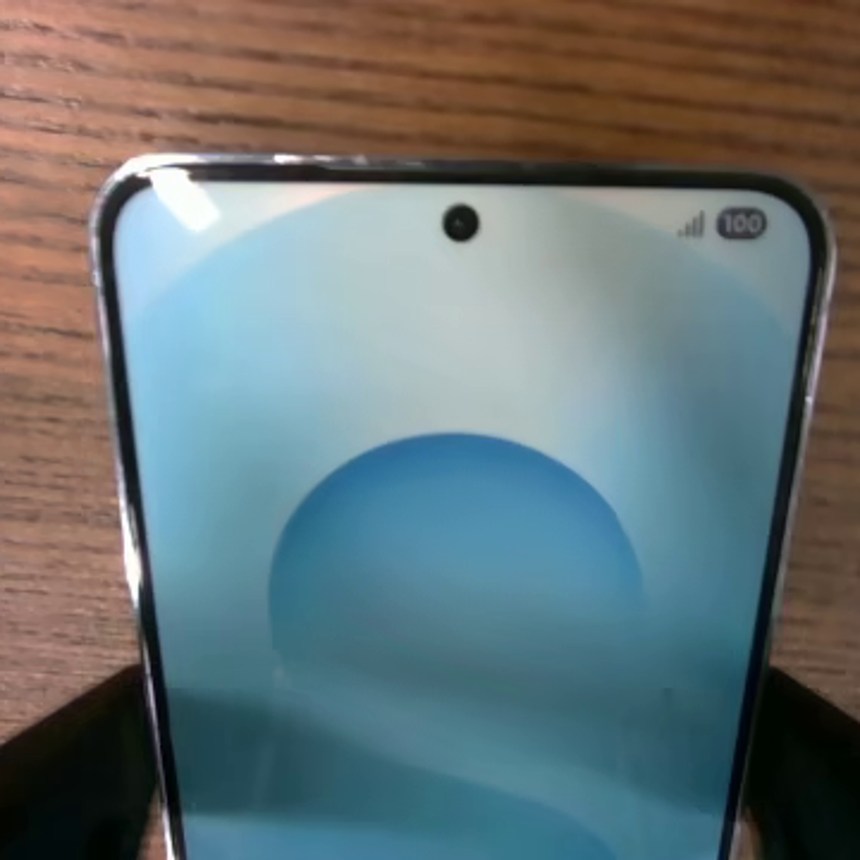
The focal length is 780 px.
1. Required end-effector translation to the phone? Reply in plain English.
To touch the phone, the robot must shift its gripper 0.1 cm right, 4.5 cm up and 0.1 cm forward.
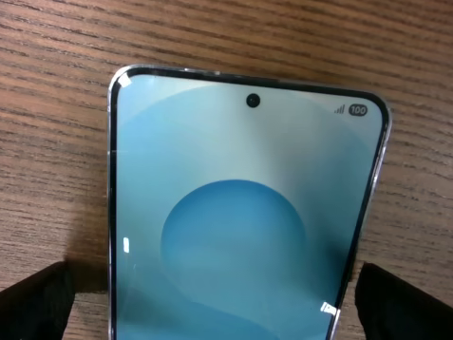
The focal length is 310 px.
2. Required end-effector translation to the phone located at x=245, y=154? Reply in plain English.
To touch the phone, the robot must shift its gripper 0.8 cm right, 3.8 cm up and 0.9 cm forward.
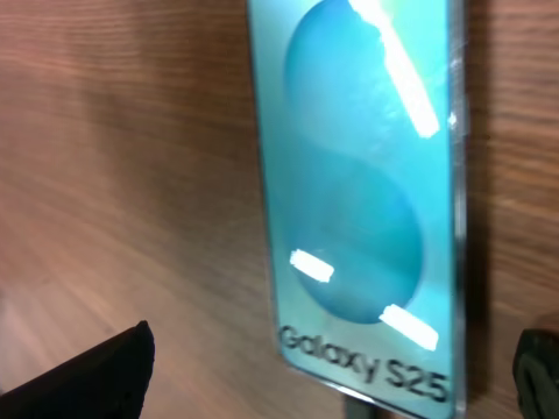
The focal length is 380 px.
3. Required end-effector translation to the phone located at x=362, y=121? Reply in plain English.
To touch the phone, the robot must shift its gripper 0.8 cm right, 5.0 cm up and 3.2 cm forward.
